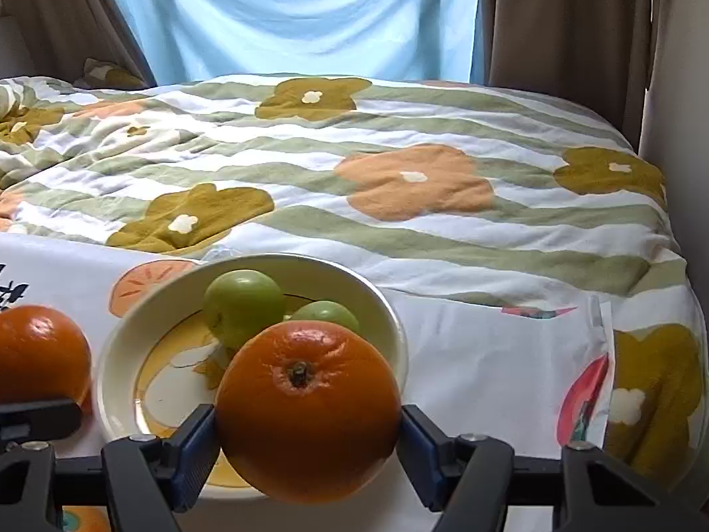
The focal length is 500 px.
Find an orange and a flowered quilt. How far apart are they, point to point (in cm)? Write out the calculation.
Orange: pixel (306, 405), depth ≈ 11.9 cm
Flowered quilt: pixel (509, 199), depth ≈ 79.2 cm
Difference across the image ≈ 40.6 cm
Depth difference = 79.2 − 11.9 = 67.3 cm
Total distance = √(difference across the image² + depth difference²) = √(40.6² + 67.3²) = 78.6 cm
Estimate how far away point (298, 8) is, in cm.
144.0
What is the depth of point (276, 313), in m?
0.327
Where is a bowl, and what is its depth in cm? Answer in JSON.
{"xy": [159, 366], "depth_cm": 34.3}
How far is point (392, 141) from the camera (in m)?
0.980
